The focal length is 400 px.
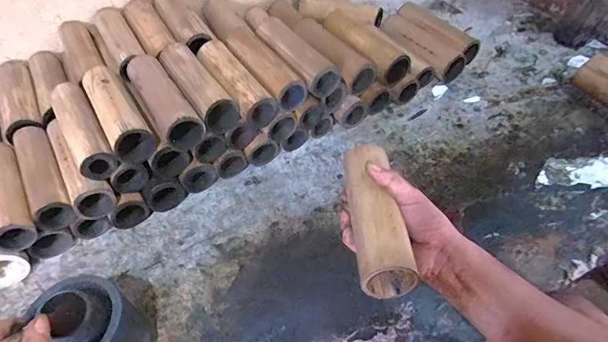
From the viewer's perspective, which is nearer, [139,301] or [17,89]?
[139,301]

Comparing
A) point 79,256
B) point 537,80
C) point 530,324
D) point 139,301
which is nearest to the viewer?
point 530,324

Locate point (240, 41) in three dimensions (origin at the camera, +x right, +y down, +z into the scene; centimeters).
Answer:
(-10.2, -20.3, 63.4)

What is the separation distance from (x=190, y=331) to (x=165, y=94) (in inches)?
12.45

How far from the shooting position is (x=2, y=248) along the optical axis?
49.1cm

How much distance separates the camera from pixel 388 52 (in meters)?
0.660

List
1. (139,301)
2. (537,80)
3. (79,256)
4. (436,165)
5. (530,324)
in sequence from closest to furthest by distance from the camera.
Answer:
(530,324)
(139,301)
(79,256)
(436,165)
(537,80)

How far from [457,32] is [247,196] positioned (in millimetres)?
497

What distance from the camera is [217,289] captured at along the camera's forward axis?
51.1cm

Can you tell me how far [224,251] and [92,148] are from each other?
0.218m

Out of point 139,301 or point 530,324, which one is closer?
point 530,324

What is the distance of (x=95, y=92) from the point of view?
56.8cm

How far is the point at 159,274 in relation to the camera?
528 millimetres

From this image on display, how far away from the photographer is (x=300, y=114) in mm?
618

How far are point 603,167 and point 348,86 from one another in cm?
40.1

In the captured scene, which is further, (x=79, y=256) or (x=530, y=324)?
(x=79, y=256)

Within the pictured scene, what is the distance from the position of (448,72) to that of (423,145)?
6.88 inches

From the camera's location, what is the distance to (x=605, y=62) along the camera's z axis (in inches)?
27.37

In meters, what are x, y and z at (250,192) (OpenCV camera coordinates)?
(-0.084, 0.035, 0.616)

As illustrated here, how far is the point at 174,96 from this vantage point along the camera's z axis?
21.59 inches

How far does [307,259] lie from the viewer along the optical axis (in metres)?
0.539

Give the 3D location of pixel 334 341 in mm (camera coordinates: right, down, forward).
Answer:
(35, 200, 464)

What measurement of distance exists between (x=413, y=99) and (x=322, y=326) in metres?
0.445
